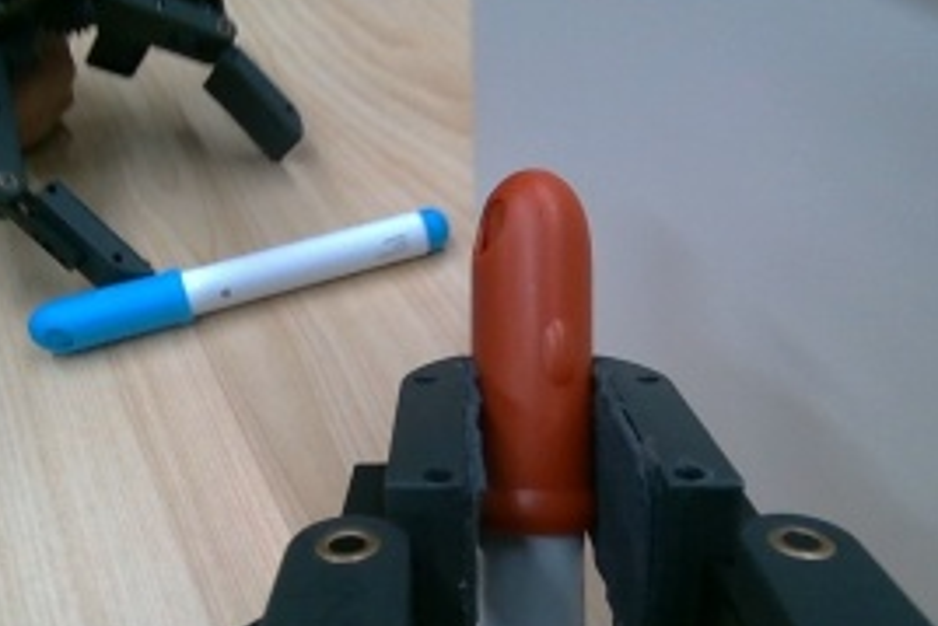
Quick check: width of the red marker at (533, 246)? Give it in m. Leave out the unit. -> 0.015
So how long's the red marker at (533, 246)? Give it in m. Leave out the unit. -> 0.048
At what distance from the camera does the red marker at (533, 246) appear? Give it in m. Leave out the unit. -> 0.100
